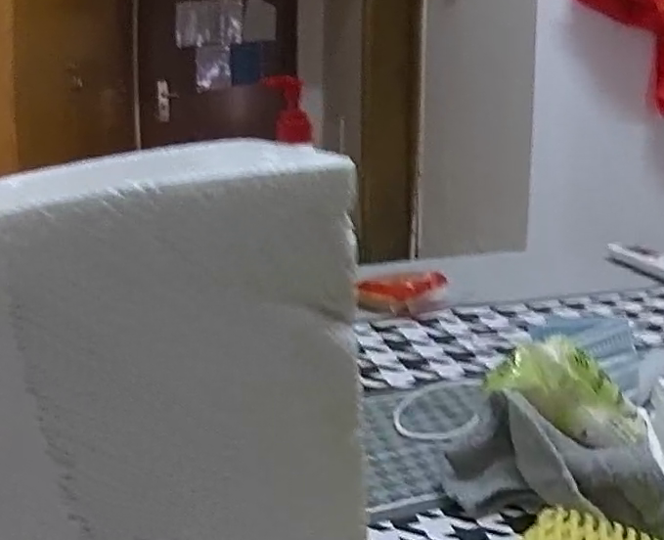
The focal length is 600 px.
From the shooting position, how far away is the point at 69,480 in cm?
16.4

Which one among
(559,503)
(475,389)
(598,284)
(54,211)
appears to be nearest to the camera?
(54,211)

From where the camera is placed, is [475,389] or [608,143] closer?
[475,389]

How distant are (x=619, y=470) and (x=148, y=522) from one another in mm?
183

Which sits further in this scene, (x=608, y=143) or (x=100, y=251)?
(x=608, y=143)

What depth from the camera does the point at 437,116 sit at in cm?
206.2

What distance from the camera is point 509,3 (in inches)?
58.76

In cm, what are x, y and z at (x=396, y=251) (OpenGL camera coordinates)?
(32.2, 9.2, -302.8)

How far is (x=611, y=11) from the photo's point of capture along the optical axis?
52.75 inches

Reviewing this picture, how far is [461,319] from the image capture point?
0.489 m

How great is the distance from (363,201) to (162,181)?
2.897 meters

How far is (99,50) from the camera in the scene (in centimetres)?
238.2

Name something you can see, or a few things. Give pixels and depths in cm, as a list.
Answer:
- big white foam block [89,378]: 16.0 cm

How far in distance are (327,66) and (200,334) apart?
12.383 feet

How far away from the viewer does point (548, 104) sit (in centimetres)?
142.8

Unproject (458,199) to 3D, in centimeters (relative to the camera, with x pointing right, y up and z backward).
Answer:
(40.5, 23.7, -193.7)

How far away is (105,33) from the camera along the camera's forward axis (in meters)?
2.541

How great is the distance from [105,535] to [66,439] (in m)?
0.037
